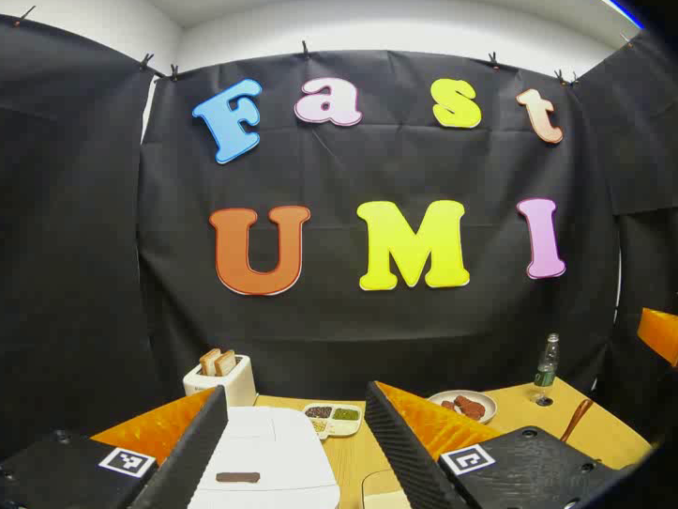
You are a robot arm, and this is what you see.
Question: Camera-to-point (369, 121) range, in inches? Leave out the unit.
Answer: 34.1

Question: Which is closer to where the photo was taken from, point (67, 377) or point (145, 83)?
Answer: point (67, 377)

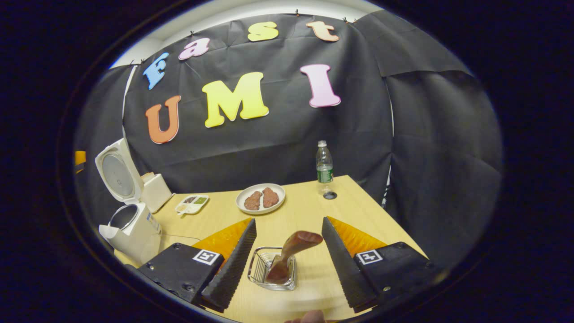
Question: Camera-to-point (198, 105) range, in inches? Leave out the unit.
Answer: 25.3

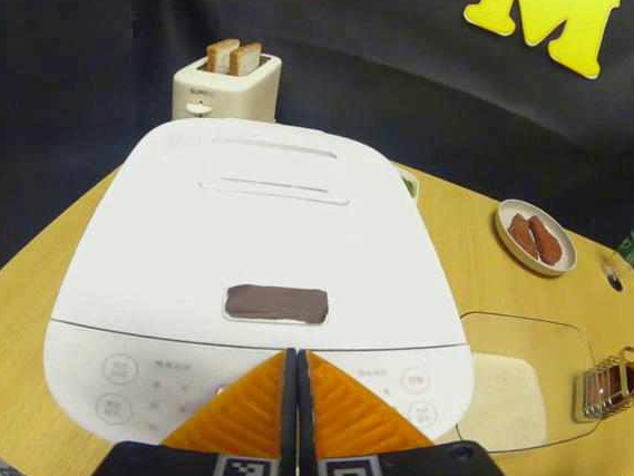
Question: Camera-to-point (223, 428) range, in inches? Leave out the unit.
Answer: 3.5

